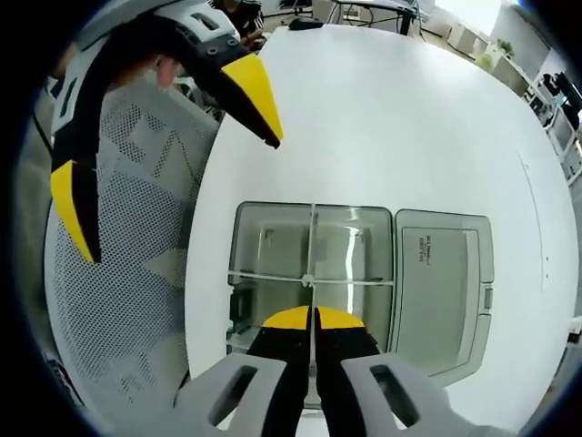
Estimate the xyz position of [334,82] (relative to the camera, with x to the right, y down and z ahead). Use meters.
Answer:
(0.045, -0.222, 0.246)

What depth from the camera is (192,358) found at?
0.493ft

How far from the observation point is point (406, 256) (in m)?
0.143

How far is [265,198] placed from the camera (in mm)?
196

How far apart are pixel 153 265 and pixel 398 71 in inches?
20.15

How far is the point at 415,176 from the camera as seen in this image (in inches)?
7.59

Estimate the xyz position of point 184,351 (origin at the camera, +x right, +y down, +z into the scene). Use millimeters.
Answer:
(-165, 176, 174)

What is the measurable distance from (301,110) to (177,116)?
16.7 centimetres

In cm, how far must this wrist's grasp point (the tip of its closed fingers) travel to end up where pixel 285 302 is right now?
5.2

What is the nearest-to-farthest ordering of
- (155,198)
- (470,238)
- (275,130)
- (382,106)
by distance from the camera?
(275,130) → (470,238) → (155,198) → (382,106)

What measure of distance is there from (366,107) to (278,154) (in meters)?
0.143

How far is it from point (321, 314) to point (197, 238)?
0.532 feet

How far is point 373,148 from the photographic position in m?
0.205

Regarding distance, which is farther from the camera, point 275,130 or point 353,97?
point 353,97

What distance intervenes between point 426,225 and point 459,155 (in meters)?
0.164

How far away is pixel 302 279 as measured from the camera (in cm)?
17.0

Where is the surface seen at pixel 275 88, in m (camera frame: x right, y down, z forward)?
(-0.049, -0.210, 0.248)

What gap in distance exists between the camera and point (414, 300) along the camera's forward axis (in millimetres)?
137

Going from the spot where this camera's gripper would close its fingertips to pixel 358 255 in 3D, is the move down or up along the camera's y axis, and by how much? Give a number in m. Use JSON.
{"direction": "up", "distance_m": 0.024}

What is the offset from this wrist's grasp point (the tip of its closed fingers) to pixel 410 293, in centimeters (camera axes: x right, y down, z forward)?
(7.8, 0.6, 1.1)

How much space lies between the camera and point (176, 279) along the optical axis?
19.4 centimetres

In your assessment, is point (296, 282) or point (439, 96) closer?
point (296, 282)

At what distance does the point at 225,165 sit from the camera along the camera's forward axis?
0.211 meters

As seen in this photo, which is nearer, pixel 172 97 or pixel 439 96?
pixel 172 97

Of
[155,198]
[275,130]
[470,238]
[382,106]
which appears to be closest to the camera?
[275,130]

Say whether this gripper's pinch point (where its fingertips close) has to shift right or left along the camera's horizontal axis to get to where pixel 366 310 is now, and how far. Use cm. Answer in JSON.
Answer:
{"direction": "right", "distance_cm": 4.3}

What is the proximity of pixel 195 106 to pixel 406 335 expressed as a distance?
357 mm
